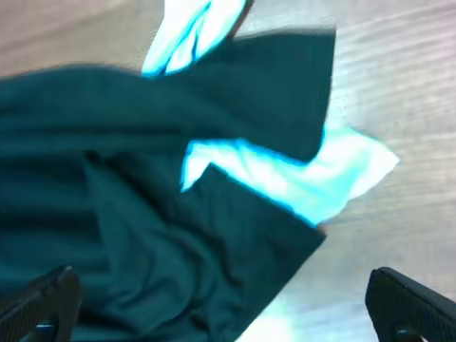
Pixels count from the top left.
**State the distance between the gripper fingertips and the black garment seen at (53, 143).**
35.8 cm

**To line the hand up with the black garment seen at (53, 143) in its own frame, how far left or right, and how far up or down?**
21.1 cm to the left, 5.7 cm down

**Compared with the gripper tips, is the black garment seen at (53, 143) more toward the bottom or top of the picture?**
top

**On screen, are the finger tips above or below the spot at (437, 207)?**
below

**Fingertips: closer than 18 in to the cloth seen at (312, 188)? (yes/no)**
yes

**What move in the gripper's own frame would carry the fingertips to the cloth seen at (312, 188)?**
9.2 cm to the right, 8.3 cm down, 21.8 cm forward

